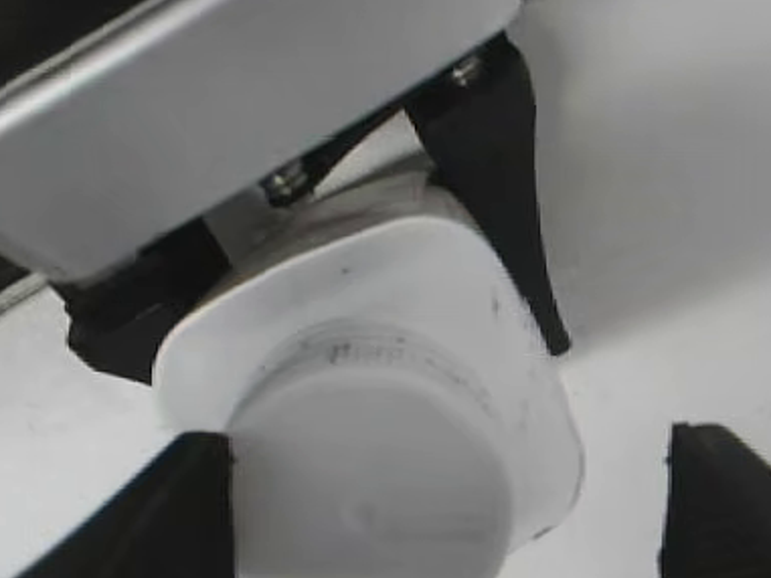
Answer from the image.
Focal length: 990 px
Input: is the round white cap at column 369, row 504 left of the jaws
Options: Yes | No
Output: Yes
